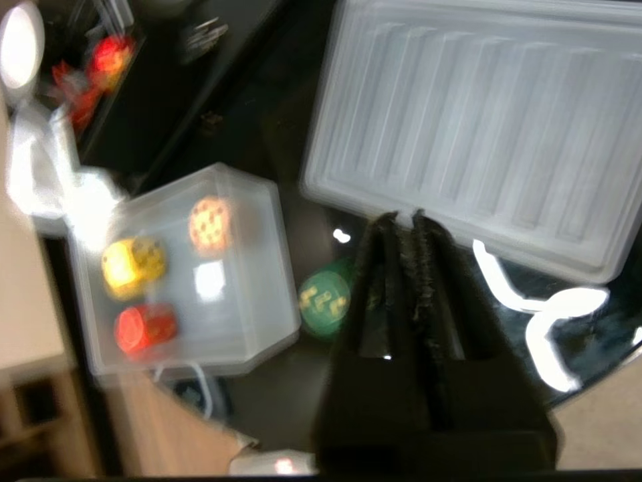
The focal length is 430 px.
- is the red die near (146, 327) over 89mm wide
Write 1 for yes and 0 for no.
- 0
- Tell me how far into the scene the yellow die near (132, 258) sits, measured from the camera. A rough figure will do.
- about 52cm
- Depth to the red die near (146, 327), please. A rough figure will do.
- about 51cm
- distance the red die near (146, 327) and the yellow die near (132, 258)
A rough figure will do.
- about 8cm
